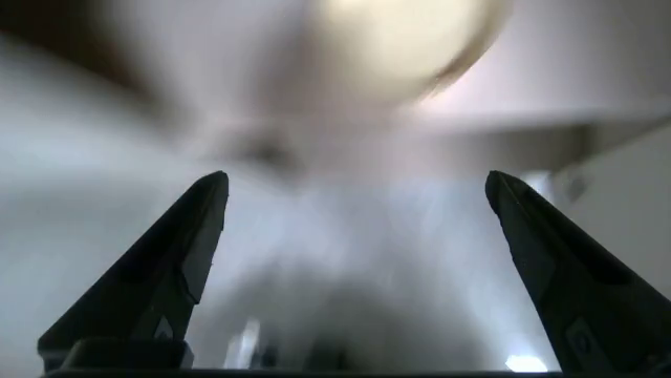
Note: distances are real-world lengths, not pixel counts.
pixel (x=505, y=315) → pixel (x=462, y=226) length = 179 mm
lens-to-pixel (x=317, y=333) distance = 726 mm
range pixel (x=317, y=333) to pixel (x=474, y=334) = 312 mm
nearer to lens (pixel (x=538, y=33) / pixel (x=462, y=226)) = pixel (x=538, y=33)
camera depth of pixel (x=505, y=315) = 639 mm
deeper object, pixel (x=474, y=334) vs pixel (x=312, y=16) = pixel (x=474, y=334)
